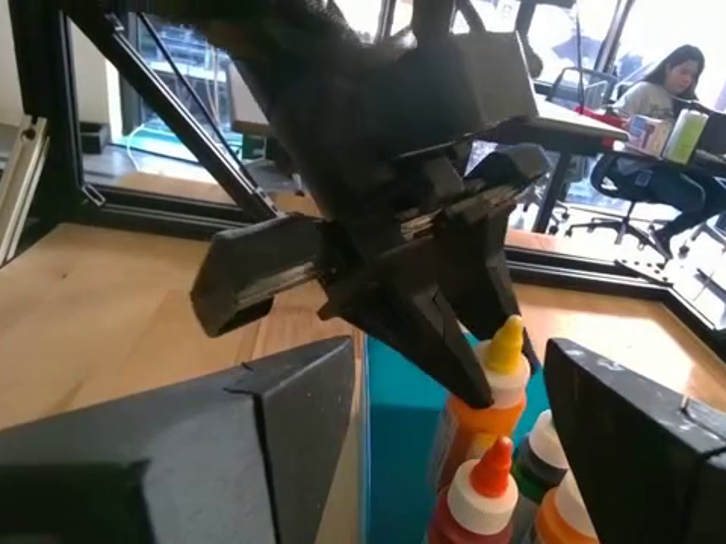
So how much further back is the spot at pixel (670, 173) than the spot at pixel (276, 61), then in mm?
Approximately 2274 mm.
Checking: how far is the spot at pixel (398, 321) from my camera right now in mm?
Approximately 199 mm.
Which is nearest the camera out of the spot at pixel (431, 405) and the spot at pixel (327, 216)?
Closer: the spot at pixel (327, 216)
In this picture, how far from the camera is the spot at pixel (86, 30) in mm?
Around 464 mm.
